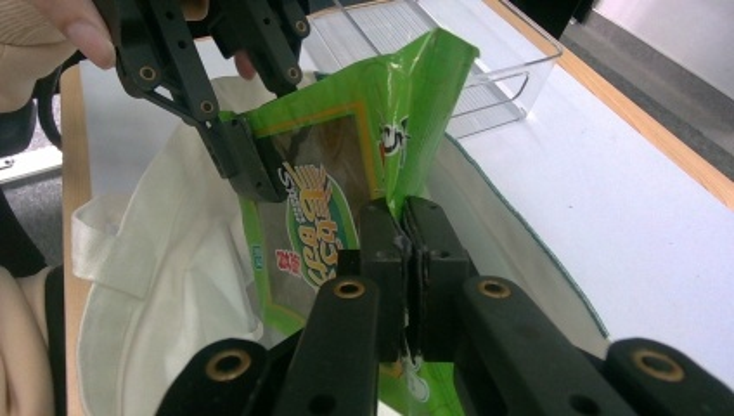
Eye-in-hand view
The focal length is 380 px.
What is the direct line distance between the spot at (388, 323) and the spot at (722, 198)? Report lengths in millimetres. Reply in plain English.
Roughly 419 mm.
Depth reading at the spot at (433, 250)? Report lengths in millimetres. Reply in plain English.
77 mm.
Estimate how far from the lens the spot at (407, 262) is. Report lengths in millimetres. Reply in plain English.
81 mm.
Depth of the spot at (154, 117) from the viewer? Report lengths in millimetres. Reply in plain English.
Roughly 367 mm from the viewpoint.
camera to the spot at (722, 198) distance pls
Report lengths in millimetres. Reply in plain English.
343 mm.
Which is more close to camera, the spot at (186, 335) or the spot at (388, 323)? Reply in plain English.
Pretty sure it's the spot at (388, 323).
